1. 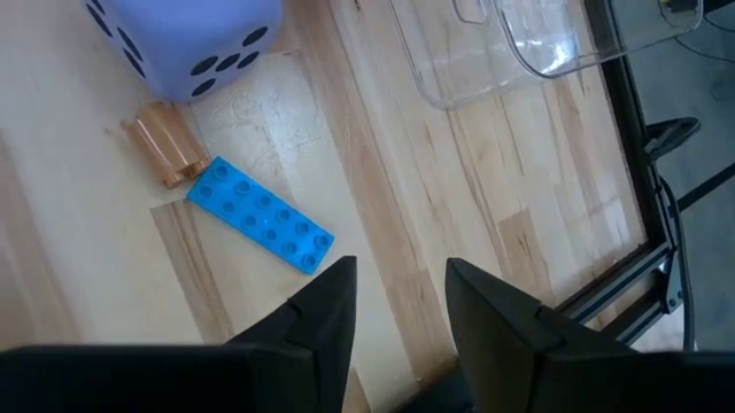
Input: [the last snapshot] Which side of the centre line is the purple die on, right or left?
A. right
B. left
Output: B.
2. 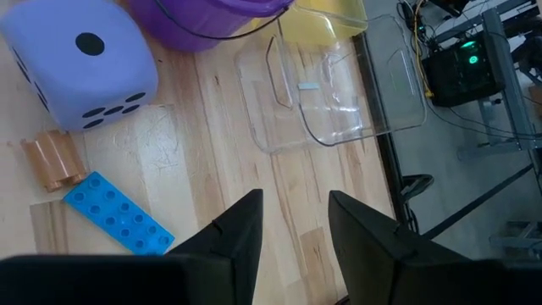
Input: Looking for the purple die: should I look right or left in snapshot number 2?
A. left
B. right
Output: A.
